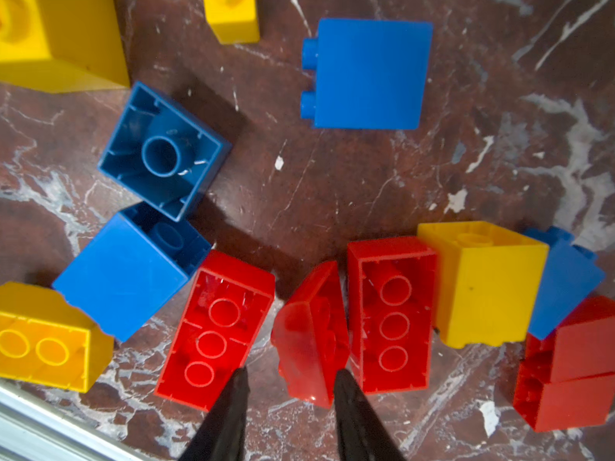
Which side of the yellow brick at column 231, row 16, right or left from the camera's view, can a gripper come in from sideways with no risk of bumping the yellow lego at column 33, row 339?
Right
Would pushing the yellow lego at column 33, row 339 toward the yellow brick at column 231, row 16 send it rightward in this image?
Yes
